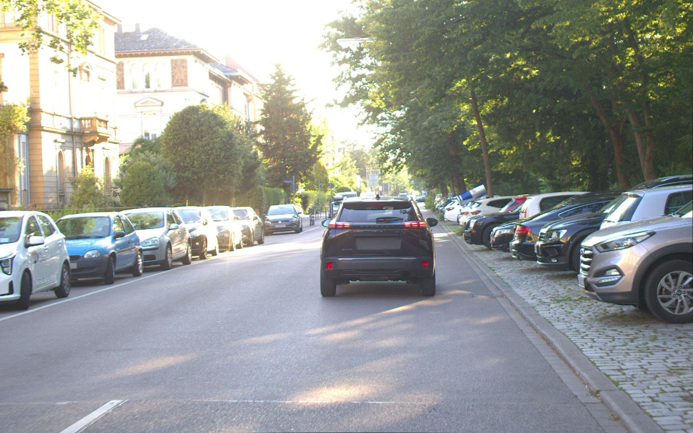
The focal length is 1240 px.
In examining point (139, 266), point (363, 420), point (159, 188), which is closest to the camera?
point (363, 420)

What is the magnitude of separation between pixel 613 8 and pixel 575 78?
1672 centimetres

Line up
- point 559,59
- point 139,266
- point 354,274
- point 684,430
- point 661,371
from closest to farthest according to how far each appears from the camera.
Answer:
point 684,430
point 661,371
point 354,274
point 139,266
point 559,59

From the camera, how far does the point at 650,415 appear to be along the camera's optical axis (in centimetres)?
860

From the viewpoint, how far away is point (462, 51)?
38.8 meters

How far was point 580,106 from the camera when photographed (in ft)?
147

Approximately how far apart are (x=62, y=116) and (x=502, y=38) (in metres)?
30.7

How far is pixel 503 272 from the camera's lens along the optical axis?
24594 mm

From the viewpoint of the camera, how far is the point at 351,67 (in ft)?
262

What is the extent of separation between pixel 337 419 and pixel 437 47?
98.6 feet

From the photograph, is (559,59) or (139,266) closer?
(139,266)

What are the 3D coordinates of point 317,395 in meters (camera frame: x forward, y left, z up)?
(9.66, 0.21, -1.42)

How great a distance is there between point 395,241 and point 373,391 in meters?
8.03

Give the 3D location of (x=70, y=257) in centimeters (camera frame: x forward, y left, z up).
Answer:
(2050, 454, -75)

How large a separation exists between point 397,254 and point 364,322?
2.64 metres

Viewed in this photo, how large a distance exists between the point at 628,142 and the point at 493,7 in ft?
28.3

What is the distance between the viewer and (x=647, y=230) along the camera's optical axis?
45.3ft

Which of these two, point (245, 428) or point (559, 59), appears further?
point (559, 59)

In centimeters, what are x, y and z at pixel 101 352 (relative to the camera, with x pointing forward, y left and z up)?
(1281, 252, -144)

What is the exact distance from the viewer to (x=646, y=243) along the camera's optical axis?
44.0 ft

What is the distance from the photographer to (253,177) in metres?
75.2

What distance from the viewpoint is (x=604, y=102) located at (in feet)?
146

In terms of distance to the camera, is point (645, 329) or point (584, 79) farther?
point (584, 79)
